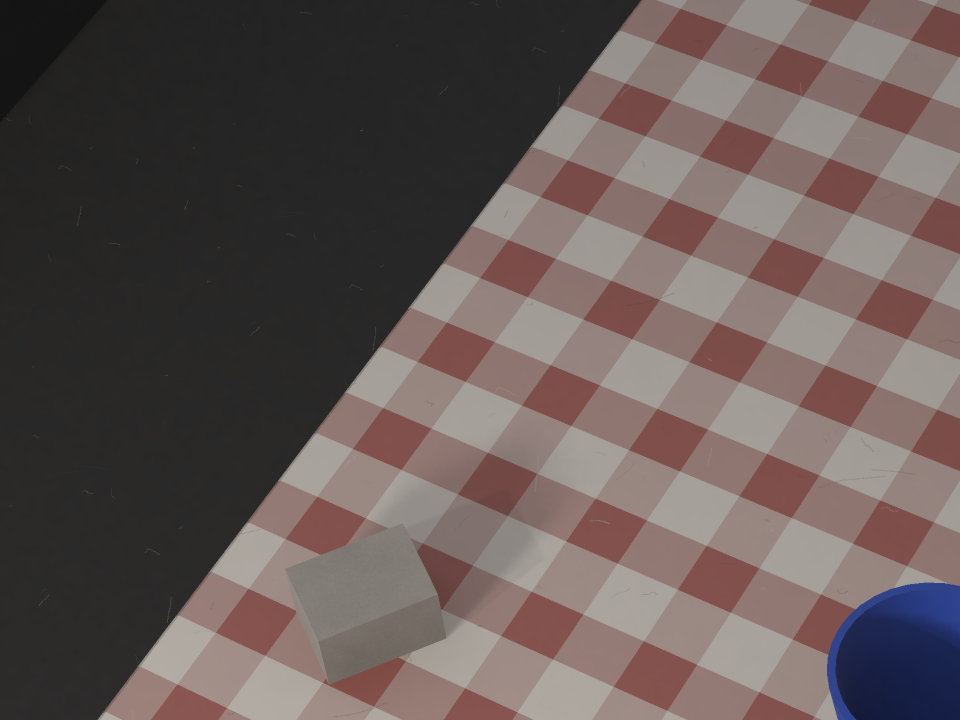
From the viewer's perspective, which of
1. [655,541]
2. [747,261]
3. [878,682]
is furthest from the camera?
[747,261]

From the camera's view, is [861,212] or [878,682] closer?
[878,682]

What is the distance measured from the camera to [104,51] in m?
2.767

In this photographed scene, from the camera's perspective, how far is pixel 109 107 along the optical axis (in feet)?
8.944

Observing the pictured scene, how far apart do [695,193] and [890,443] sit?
15.6cm

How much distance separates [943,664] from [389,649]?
0.706 ft

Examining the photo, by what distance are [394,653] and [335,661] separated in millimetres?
25

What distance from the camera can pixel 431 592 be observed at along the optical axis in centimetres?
126.3

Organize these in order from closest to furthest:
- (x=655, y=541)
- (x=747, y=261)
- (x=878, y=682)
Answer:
(x=878, y=682), (x=655, y=541), (x=747, y=261)

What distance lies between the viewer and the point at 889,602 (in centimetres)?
117.7

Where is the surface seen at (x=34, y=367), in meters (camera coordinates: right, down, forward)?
(-0.343, 0.006, 2.563)

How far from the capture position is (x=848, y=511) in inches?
51.34

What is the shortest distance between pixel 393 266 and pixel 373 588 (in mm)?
1333

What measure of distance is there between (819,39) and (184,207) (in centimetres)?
124.8

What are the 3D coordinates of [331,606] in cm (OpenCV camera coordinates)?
(-5.6, 9.4, 126.4)

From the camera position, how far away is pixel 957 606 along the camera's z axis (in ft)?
3.867

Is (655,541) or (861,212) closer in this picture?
(655,541)

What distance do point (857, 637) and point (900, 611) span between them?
0.062 ft

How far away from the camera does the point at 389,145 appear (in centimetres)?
267.0

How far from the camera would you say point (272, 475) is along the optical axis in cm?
247.5

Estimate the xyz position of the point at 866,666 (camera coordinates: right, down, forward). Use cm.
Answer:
(13.8, 11.0, 119.1)

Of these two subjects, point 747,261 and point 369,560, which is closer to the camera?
point 369,560

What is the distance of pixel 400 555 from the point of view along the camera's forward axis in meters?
1.275
